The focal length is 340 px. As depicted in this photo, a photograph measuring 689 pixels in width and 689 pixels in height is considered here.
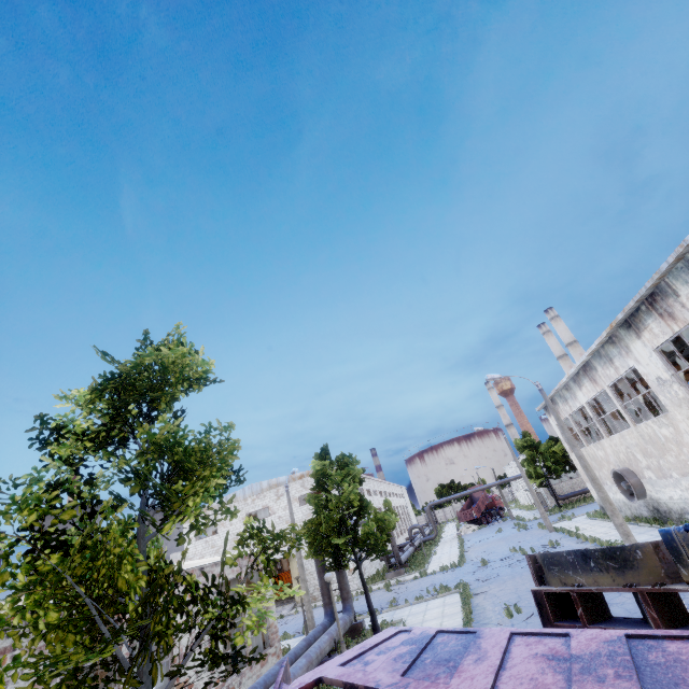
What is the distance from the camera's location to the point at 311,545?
55.4 ft

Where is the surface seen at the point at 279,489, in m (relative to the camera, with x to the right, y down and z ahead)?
(-7.19, 15.99, 38.03)

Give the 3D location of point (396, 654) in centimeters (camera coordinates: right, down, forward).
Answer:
(62, 369, 411)

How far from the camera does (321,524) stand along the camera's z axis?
661 inches

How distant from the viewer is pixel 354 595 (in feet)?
95.2

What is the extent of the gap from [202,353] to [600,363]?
74.6ft

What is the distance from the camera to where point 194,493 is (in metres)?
6.50

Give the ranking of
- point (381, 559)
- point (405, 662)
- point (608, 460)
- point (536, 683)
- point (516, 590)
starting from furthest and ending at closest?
1. point (381, 559)
2. point (608, 460)
3. point (516, 590)
4. point (405, 662)
5. point (536, 683)

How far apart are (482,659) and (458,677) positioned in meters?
0.36

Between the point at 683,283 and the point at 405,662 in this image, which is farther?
the point at 683,283

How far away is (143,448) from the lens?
6.23 m

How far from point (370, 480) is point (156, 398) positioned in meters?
52.7

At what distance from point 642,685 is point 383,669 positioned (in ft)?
8.22

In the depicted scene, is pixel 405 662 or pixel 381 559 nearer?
pixel 405 662

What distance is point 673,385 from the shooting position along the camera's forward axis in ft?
51.8

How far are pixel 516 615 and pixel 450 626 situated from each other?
289 cm

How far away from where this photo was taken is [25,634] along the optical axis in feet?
13.4

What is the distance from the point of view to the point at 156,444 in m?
6.21

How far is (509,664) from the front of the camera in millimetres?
3131

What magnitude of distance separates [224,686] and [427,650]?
13249 millimetres

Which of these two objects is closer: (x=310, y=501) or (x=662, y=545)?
(x=662, y=545)

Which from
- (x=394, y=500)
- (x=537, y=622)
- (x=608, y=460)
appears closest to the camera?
(x=537, y=622)

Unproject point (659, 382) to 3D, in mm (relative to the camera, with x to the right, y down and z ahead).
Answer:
(15153, 1839, 16578)
